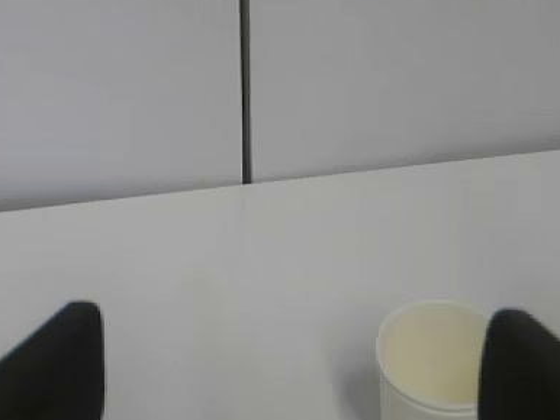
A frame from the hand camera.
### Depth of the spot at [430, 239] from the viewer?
Approx. 22.3 inches.

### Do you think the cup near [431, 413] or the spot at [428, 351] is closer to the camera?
The cup near [431, 413].

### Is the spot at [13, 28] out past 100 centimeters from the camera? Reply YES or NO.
NO.

